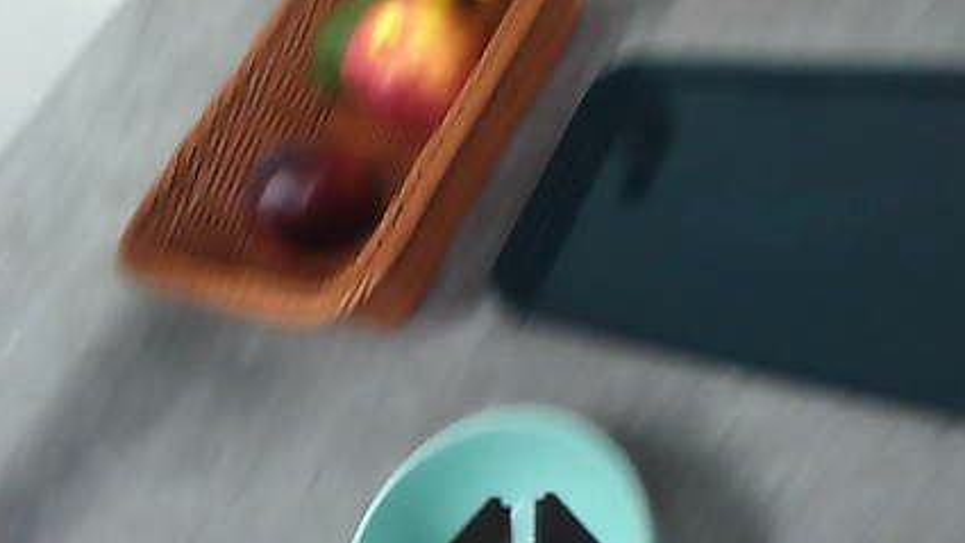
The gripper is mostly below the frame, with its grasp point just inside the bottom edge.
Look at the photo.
1. Identify the one nearer the gripper fingertips: the dark maroon plum at (x=314, y=196) or the pale teal bowl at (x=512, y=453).
A. the pale teal bowl
B. the dark maroon plum
A.
